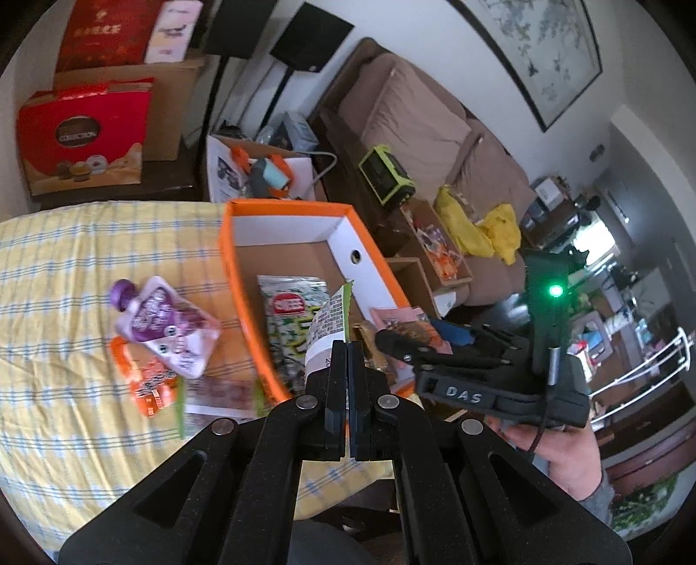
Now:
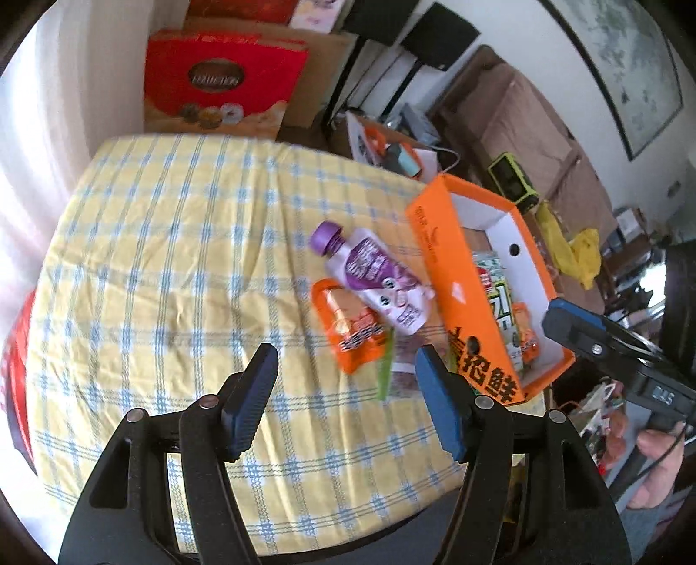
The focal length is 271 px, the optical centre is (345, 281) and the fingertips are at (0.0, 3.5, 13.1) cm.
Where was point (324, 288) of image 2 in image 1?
[121, 343]
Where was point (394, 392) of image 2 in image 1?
[190, 432]
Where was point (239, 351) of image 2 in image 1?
[55, 404]
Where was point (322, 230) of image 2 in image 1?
[117, 289]
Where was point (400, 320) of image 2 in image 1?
[182, 365]
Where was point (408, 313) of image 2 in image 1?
[187, 358]
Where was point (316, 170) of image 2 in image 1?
[130, 223]
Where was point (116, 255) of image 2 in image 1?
out of view
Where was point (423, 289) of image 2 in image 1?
[203, 331]
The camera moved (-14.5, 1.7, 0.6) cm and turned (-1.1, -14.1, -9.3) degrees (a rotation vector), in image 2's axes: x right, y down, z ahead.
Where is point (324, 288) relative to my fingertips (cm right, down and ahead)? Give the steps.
In image 1: (121, 343)
Lens distortion: too large to triangulate
Depth by eye: about 22.2 cm
Right of the camera = (x - centre x) * depth / focal length = (324 - 345) * 22.2 / 271 = -1.7 cm
Down from the camera = (y - centre y) * depth / focal length = (288 - 281) * 22.2 / 271 = 0.6 cm
From the fingertips = (right, down, depth) - fingertips = (-1.7, 0.6, 22.2) - (0.0, 3.5, 13.1) = (-1.7, -2.9, 9.1) cm
Between the fingers? no
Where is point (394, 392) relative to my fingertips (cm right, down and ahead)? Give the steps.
In image 1: (190, 432)
Lens distortion: too large to triangulate
Depth by eye: about 20.6 cm
Right of the camera: about 4.0 cm
Down from the camera: about 9.1 cm
From the fingertips = (right, down, depth) - fingertips = (4.0, 9.1, 20.6) - (0.0, 3.5, 13.1) = (4.0, 5.6, 7.5) cm
Between the fingers? no
